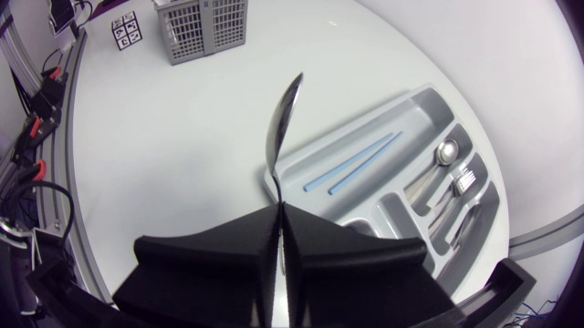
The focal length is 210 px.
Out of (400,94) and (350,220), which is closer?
(350,220)

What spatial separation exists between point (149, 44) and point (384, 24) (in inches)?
26.23

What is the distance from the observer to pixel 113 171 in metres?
0.210

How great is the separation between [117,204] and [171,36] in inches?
9.77

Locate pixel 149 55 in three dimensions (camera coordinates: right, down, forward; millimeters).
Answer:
(-263, -193, 309)

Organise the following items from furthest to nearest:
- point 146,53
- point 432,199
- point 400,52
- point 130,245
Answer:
point 400,52 > point 146,53 > point 432,199 > point 130,245

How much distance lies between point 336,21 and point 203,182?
0.497m

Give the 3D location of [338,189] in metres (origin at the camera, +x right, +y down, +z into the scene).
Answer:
(0.068, 0.045, 0.246)

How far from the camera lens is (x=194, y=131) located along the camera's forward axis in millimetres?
254

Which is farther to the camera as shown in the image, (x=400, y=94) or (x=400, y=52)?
(x=400, y=52)

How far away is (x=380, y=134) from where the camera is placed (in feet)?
0.971

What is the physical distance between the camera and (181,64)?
30.5 cm

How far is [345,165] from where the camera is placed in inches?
10.24

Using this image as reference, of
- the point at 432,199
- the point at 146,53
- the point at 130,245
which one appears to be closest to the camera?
the point at 130,245

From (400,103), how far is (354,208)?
17.5 cm

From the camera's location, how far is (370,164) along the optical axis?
0.884ft

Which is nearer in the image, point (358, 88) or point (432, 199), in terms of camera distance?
point (432, 199)

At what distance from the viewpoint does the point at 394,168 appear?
0.272 metres

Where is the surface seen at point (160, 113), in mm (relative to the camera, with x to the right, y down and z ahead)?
(-178, -58, 258)

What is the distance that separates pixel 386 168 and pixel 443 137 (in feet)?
0.369

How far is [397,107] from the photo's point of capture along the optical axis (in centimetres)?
27.3

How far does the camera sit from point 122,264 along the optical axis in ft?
0.536

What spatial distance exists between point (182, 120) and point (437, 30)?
699mm
